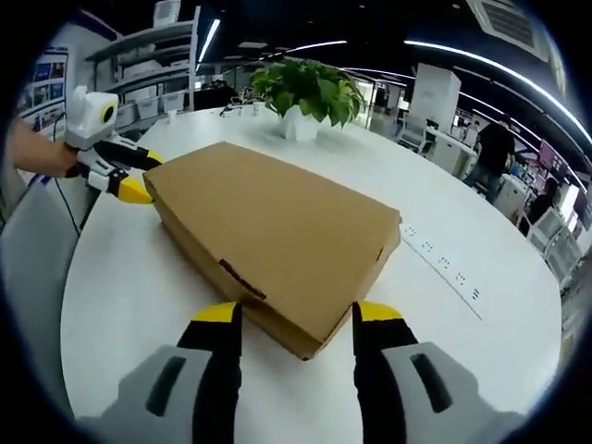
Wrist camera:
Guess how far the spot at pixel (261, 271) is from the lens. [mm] 110 mm.
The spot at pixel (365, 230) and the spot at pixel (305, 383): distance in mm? 144 mm.
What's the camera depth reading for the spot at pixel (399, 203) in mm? 373 mm.
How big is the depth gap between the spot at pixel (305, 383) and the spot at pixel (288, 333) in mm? 26 mm.
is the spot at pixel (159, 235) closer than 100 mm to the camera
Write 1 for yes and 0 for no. 0
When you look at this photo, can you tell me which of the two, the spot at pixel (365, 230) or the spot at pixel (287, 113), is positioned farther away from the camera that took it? The spot at pixel (287, 113).
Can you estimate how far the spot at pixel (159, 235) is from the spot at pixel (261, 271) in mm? 232 mm.
